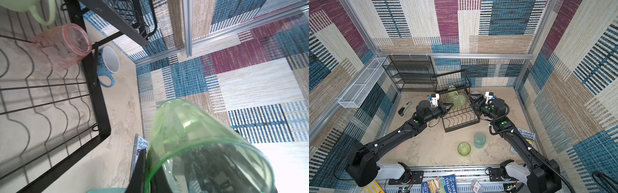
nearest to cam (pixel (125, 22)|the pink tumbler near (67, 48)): pixel (125, 22)
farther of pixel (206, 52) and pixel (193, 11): pixel (206, 52)
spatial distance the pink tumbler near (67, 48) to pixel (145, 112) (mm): 615
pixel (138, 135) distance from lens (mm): 638
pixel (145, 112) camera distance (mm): 775
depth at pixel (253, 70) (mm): 570
